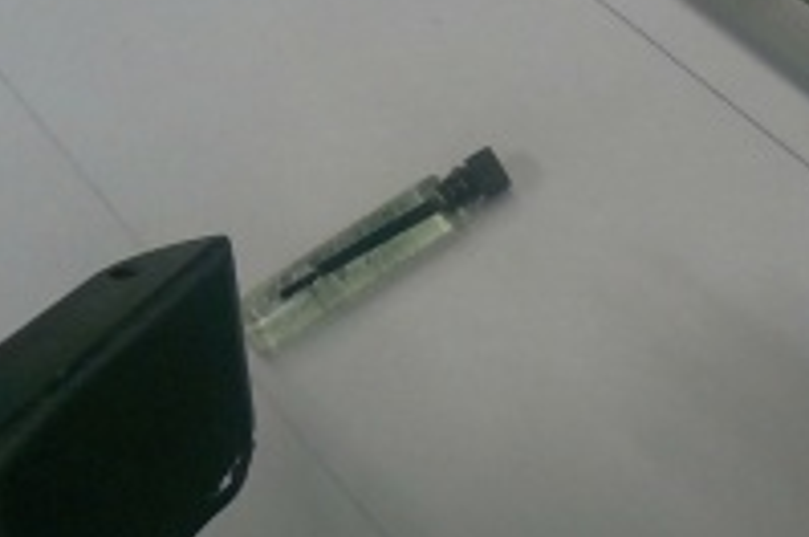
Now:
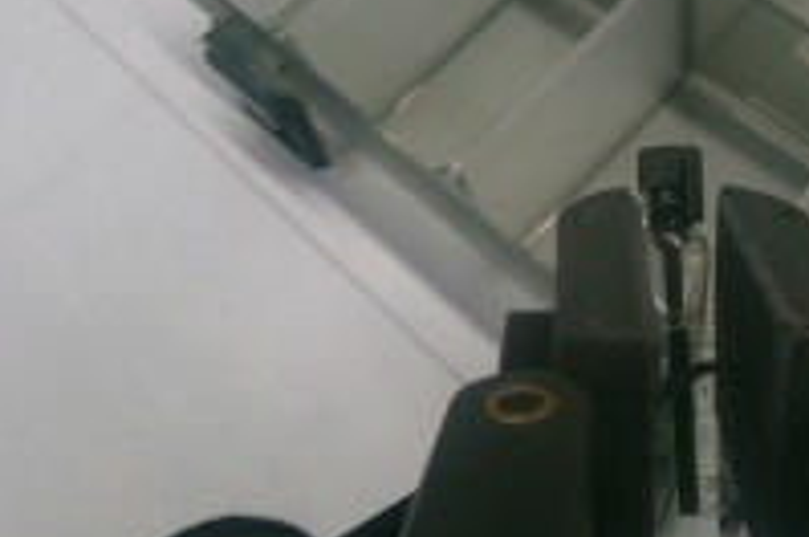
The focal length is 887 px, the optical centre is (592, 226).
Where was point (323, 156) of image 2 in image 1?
out of view
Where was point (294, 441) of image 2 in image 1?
[530, 162]
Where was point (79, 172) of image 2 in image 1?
out of view
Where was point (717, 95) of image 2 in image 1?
out of view
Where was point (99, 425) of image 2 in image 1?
[301, 143]
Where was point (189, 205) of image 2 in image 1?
out of view
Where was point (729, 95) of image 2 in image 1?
out of view
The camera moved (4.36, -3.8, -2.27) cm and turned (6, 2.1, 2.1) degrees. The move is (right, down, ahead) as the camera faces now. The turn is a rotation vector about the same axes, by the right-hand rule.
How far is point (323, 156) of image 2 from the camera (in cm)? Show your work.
Same point in image 1: out of view, so can't triangulate
Depth ≈ 19.7 cm
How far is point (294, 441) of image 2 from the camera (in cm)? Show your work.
Same point in image 1: (530, 162)
Lens distortion: small
Corrected for the turn = (530, 162) rotated by (-6, -2.1, -2.1) degrees = (497, 258)
Shift in x = 497 - 294 = 203 px
Pixels from centre = 497 - 592 = -95 px
Depth = (focal length × move right - pixels from centre × move ahead) / shift = (887 × 4.36 - (-95) × (-2.27)) / 203 = (3867.32 - 215.65) / 203 = 3651.67 / 203 = 18.0 cm
